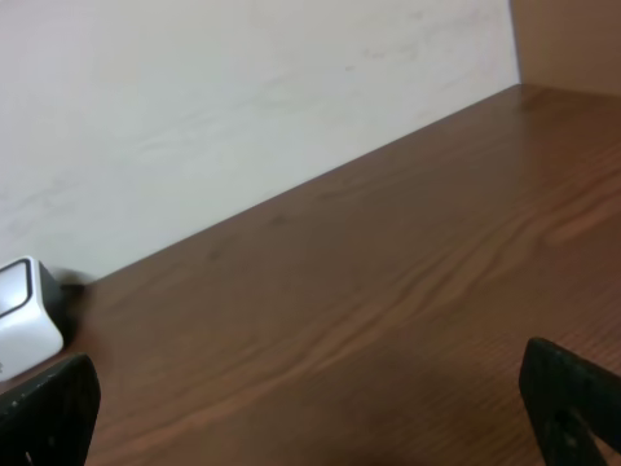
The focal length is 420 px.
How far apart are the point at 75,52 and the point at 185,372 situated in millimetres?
385

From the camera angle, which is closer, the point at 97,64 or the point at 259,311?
the point at 259,311

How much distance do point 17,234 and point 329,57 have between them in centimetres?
47.3

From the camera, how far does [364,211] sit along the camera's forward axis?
1.647 feet

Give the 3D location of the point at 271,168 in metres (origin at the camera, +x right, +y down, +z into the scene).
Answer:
(-0.056, -0.091, 0.597)

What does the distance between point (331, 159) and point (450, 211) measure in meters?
0.226

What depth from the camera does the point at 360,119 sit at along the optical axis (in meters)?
0.605

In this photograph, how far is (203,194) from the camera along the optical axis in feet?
1.918

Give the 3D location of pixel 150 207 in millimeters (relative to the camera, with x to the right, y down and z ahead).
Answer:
(-220, -35, 572)

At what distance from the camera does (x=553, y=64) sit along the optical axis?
0.588 m

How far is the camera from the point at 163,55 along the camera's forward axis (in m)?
0.502

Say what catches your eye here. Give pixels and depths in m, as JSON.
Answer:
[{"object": "pale wall", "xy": [214, 117], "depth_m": 0.546}]

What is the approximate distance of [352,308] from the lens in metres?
0.368

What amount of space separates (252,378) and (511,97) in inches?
22.28

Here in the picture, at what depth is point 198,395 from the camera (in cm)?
34.1

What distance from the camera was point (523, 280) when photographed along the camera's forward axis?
0.333 meters

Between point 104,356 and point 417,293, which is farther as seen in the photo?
point 104,356

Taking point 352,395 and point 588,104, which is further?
point 588,104
